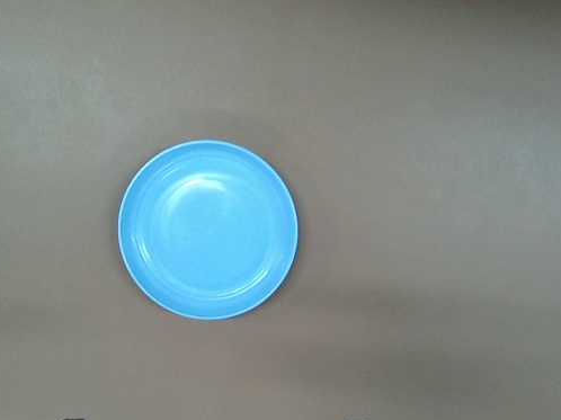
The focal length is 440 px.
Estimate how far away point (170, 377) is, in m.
0.538
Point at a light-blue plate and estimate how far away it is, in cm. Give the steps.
Position in the image: (207, 216)
Opposite edges: (118, 230), (296, 230)
Apparent size = 296 - 118 = 178 px
Real size: about 19.9 cm
Distance from the camera = focal length * real size / apparent size = 440 * 19.9 / 178 = 49.2 cm
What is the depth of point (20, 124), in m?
0.485
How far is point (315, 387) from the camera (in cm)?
54.0
